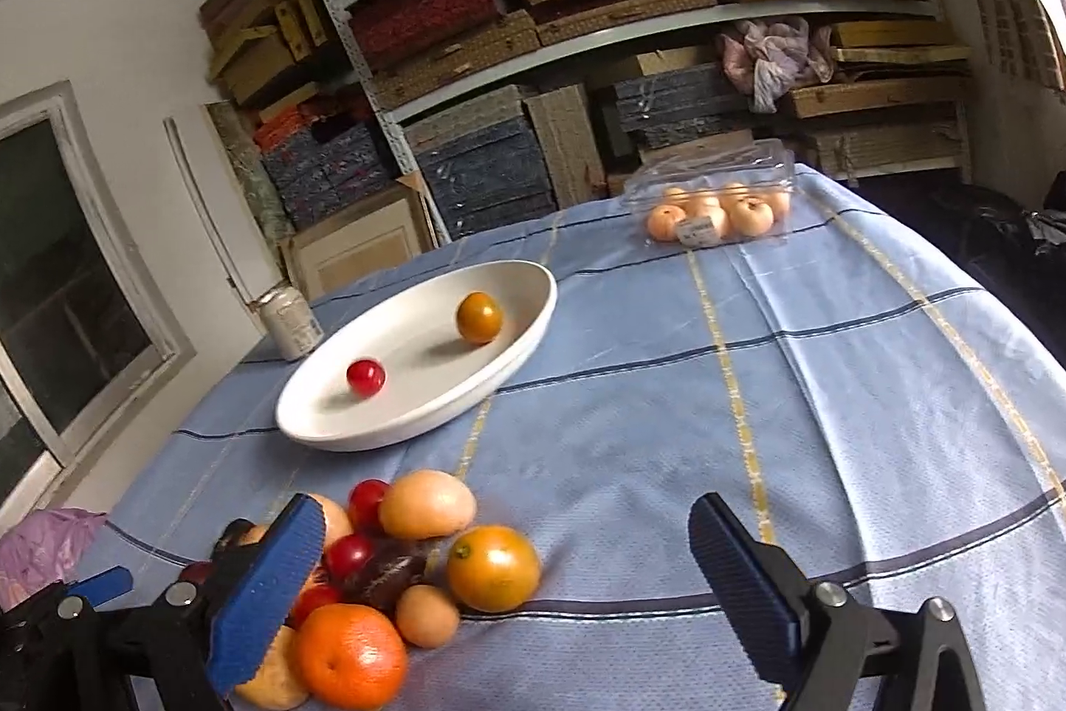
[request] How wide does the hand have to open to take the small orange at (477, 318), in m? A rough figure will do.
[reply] Roughly 0.04 metres.
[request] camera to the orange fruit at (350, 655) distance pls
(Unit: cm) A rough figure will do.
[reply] Roughly 14 centimetres from the viewpoint.
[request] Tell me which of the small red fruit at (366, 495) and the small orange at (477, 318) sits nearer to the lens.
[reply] The small red fruit, I think.
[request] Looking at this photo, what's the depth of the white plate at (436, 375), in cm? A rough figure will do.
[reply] Maybe 36 centimetres.
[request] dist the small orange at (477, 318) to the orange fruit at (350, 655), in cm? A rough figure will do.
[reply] Around 27 centimetres.
